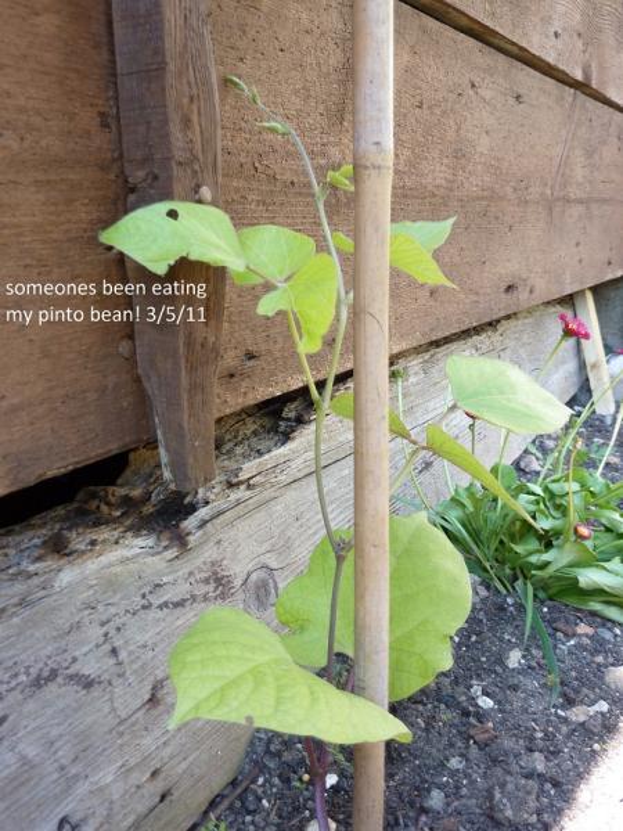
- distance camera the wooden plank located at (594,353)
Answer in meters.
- Approximately 1.559 m.
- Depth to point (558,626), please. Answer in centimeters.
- Approximately 80.5 cm.
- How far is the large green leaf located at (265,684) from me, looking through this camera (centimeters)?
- Approximately 39.4 cm.
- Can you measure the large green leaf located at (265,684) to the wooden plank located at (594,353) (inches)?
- Approximately 49.4 in.
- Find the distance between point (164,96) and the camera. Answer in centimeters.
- Approximately 48.6 cm.
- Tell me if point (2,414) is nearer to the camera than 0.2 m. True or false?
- False.
